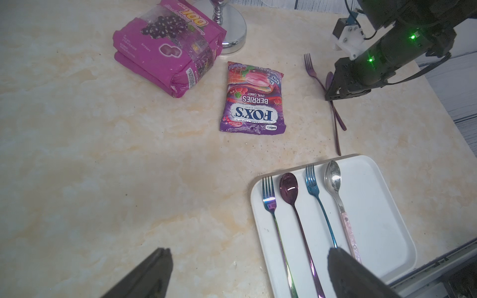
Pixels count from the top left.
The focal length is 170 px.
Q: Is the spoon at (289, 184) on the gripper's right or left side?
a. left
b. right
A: b
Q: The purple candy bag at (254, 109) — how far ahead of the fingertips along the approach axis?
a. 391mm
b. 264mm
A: b
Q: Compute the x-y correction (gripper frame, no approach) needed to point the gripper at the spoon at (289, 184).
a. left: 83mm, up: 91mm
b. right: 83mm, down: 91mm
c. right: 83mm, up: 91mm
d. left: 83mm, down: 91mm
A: b
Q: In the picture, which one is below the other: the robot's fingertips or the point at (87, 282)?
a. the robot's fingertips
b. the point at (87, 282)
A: b
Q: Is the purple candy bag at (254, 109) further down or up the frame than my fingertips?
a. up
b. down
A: a
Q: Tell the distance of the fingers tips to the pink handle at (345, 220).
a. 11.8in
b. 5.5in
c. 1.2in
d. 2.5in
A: a
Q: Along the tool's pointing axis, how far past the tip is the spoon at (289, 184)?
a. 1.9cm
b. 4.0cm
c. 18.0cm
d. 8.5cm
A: c
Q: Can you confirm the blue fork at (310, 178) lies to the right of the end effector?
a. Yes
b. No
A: a
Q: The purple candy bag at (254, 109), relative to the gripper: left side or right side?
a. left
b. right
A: b
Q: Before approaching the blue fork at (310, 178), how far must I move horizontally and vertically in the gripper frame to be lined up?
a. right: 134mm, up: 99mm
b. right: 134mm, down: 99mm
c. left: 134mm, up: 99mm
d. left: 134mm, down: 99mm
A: b
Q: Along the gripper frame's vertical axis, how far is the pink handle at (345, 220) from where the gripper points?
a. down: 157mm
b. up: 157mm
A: a
